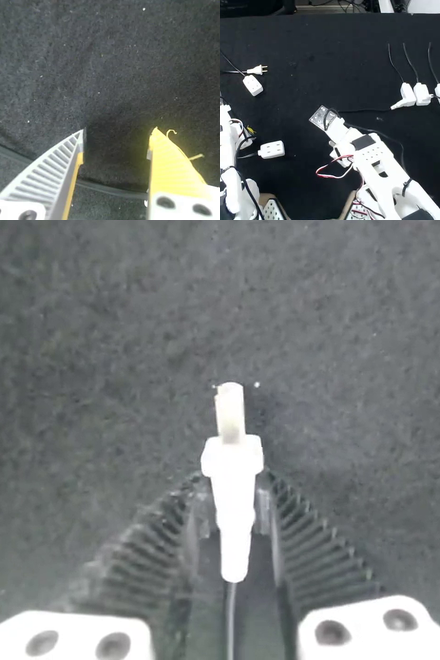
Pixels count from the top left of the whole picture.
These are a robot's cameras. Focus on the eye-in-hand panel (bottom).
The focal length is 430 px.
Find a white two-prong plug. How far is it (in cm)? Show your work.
Position in the image: (232, 452)
Edges: (232, 382), (232, 582)
Apparent size = 582 - 382 = 200 px
True size ~ 5.6 cm
Depth = focal length * true size / apparent size = 430 * 5.6 / 200 = 12.0 cm
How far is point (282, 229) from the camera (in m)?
0.110
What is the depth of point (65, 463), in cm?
12.1
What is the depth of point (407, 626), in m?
0.077
